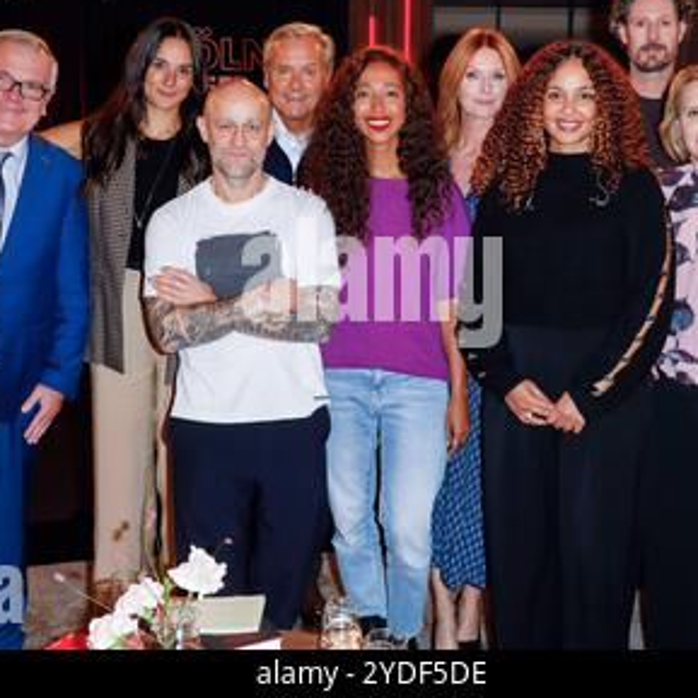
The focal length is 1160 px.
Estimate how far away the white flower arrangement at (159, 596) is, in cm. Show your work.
Edges: (88, 648), (225, 563)
Real span ≈ 27.3 cm
Span in the image = √((225 - 88)² + (648 - 563)²) = 161 px
Distance = focal length · real span / span in the image = 1160 · 27.3 / 161 = 196.7 cm
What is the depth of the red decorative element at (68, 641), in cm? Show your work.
Edges: (44, 648), (87, 647)
Real span ≈ 7.7 cm
Span in the image = √((87 - 44)² + (648 - 647)²) = 43 px
Distance = focal length · real span / span in the image = 1160 · 7.7 / 43 = 207.7 cm
